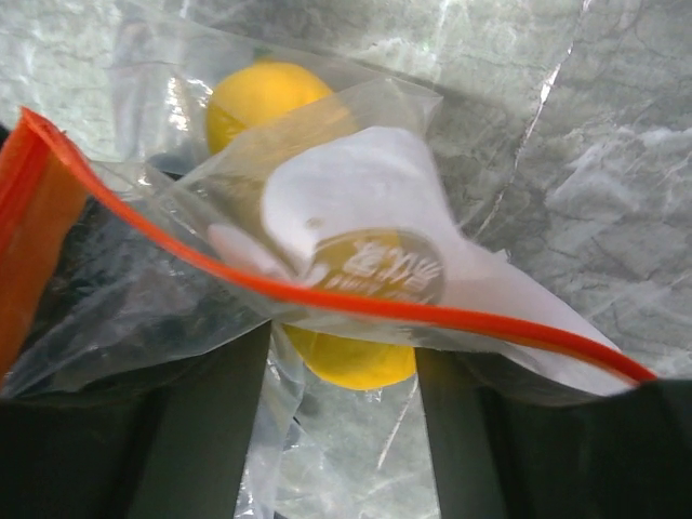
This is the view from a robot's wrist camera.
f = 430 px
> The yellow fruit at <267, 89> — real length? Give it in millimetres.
38 mm
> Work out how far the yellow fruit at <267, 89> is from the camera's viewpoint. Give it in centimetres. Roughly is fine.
13 cm
